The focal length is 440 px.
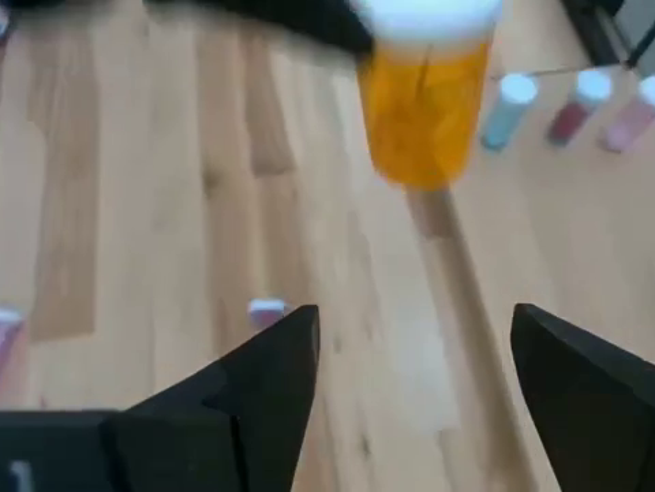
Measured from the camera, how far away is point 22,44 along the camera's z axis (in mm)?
475

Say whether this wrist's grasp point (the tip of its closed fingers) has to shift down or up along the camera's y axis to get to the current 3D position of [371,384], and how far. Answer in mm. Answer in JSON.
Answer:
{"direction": "down", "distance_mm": 86}

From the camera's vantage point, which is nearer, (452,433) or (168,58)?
(452,433)

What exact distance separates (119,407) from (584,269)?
1.169ft

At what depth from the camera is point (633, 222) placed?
319mm

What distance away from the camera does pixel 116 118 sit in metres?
0.436

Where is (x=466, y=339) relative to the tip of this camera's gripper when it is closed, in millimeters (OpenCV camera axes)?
(87, 55, 230)

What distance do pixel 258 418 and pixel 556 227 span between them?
0.317 meters

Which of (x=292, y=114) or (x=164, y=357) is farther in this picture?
(x=292, y=114)

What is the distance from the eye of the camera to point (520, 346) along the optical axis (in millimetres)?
93

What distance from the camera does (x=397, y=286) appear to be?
0.358 meters

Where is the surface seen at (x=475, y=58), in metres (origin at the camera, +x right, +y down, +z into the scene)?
(0.040, -0.050, 0.114)

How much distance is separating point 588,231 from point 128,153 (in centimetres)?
40.0

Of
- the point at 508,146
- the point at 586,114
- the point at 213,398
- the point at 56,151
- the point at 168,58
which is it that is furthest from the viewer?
the point at 168,58

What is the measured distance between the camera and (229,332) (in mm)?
351

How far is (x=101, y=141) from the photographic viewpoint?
42.6 cm

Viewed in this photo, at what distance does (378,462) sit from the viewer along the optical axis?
309 mm

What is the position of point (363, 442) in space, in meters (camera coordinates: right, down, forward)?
(0.027, 0.141, 0.314)

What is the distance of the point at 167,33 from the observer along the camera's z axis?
1.559ft

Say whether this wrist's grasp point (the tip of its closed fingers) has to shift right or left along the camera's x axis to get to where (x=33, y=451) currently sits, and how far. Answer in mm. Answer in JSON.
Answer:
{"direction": "left", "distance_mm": 46}

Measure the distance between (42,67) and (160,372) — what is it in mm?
333

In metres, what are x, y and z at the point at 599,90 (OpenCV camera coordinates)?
(0.195, -0.111, 0.294)

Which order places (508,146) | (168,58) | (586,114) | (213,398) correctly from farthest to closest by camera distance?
1. (168,58)
2. (508,146)
3. (586,114)
4. (213,398)

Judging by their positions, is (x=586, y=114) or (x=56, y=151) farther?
(x=56, y=151)

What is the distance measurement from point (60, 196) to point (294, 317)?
0.385m

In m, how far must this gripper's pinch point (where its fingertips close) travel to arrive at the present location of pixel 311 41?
0.083

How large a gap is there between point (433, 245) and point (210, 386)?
322mm
